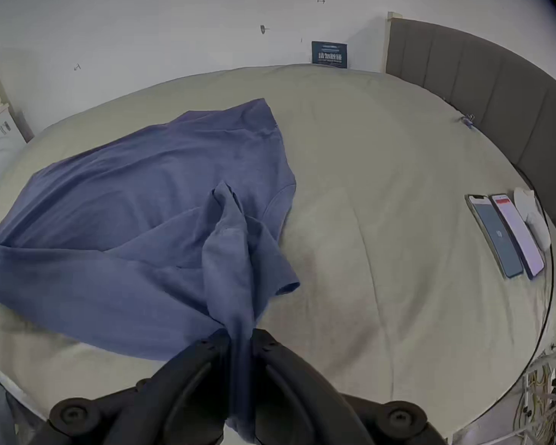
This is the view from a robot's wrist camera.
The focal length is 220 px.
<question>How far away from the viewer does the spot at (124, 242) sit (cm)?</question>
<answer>19.0 cm</answer>
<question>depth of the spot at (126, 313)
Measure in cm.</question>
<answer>14.1 cm</answer>
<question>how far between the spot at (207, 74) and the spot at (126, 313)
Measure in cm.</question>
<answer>94.5 cm</answer>
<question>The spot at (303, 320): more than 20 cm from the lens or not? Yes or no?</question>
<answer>No</answer>
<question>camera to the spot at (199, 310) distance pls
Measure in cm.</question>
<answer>15.3 cm</answer>
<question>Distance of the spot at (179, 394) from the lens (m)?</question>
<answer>0.047 m</answer>
